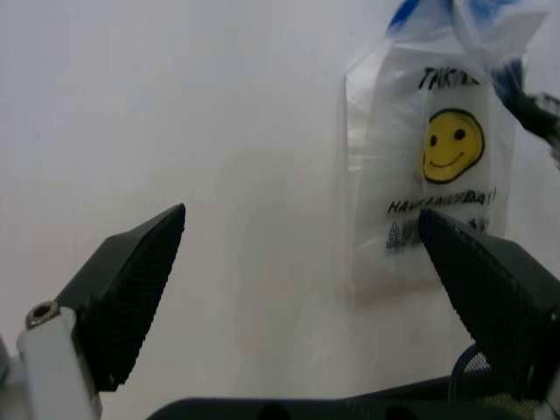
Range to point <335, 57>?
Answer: I'd say 42.9 centimeters.
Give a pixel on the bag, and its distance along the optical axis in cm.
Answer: <430, 174>, 45.7 centimeters
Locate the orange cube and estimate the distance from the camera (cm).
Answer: I can't spot any orange cube.
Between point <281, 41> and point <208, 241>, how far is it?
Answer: roughly 25.9 centimeters
